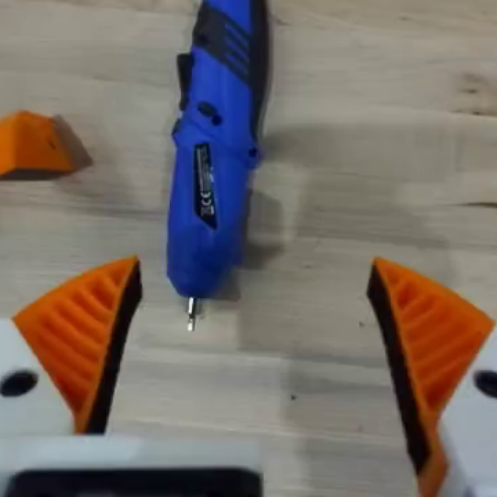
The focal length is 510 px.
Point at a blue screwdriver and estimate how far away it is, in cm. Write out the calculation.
Pixel: (225, 62)
Edge pixels: (175, 162), (254, 167)
Apparent size = √((254 - 175)² + (167 - 162)²) = 79 px
Real size ≈ 4.9 cm
Depth = focal length × real size / apparent size = 510 × 4.9 / 79 = 31.6 cm
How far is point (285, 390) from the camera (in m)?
0.37
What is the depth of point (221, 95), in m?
0.30
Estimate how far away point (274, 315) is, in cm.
36.1
